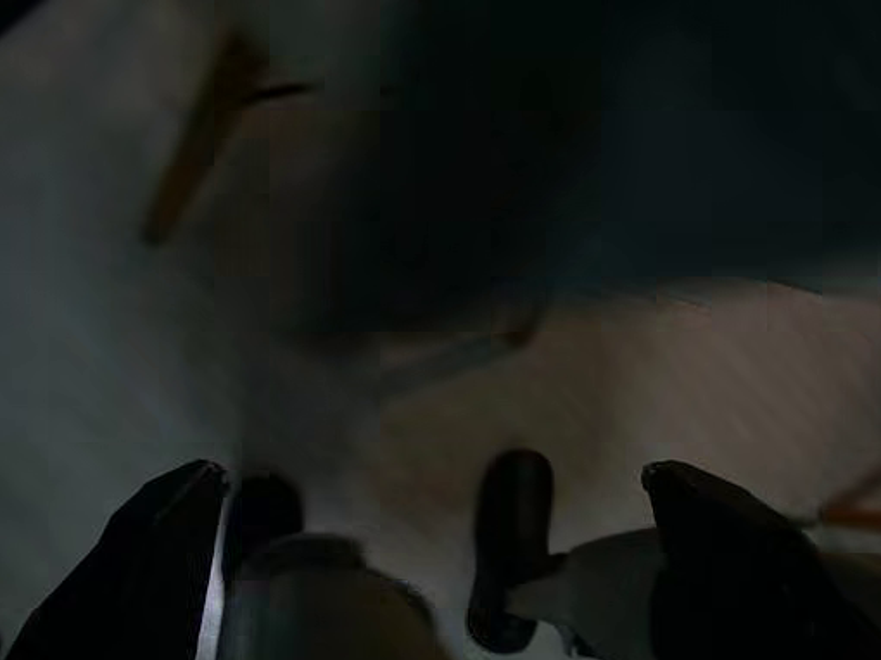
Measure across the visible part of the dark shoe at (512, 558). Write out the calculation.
Physical size ≈ 17.9 cm
Opposite edges: (504, 651), (522, 450)
Size in pixels = √((522 - 504)² + (651 - 450)²) = 202 px
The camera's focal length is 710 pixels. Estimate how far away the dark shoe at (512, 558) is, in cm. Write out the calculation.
Distance = focal length × physical size / size in pixels = 710 × 17.9 / 202 = 62.9 cm
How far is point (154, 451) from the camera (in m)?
0.58
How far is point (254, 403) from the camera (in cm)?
59.3
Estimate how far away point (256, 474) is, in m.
0.59
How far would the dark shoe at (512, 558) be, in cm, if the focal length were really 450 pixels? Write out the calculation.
Distance = focal length × physical size / size in pixels = 450 × 17.9 / 202 = 39.9 cm
